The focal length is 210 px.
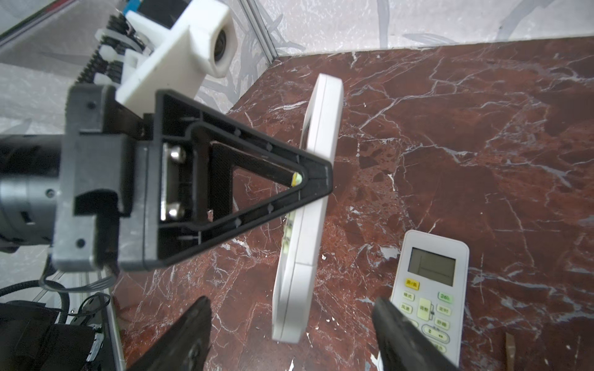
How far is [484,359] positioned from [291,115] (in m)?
0.439

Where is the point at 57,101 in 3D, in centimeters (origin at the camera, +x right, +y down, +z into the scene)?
(-48.7, -17.0, 43.9)

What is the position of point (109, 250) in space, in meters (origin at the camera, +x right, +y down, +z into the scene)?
(-0.064, 0.021, 0.075)

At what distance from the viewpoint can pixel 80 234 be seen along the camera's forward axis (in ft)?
0.232

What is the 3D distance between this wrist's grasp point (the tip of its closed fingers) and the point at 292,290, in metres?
0.009

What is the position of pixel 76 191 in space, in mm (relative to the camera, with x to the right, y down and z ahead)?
(-73, 1, 72)

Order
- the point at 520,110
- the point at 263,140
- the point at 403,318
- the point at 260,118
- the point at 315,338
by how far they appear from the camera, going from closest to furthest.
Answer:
the point at 403,318 → the point at 263,140 → the point at 315,338 → the point at 520,110 → the point at 260,118

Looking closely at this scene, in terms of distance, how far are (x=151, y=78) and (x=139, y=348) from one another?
383 mm

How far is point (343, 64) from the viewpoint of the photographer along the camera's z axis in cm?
48.7

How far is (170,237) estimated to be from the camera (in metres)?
0.079

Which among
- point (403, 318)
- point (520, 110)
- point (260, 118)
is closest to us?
point (403, 318)

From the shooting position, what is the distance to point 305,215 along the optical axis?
105 millimetres

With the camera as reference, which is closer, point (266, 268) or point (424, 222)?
point (424, 222)

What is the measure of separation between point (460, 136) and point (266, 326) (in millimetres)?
336

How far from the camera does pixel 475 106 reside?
28.9 centimetres

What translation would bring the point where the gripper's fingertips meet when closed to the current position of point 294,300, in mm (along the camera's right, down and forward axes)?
(4, 2, 8)

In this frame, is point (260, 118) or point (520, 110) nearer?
point (520, 110)

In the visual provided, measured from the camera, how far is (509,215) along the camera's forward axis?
0.211 m

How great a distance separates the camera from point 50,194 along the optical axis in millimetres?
92

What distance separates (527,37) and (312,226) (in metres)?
0.474

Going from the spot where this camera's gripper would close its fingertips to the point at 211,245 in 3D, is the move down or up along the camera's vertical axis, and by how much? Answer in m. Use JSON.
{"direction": "up", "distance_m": 0.028}

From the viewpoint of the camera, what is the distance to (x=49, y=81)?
0.426 meters

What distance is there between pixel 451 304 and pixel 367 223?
10.9 cm

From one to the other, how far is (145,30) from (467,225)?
31.1 centimetres

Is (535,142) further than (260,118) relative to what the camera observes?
No

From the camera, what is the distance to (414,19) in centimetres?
41.2

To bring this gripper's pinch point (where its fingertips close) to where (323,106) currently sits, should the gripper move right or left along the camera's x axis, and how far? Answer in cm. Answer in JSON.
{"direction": "right", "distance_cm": 1.9}
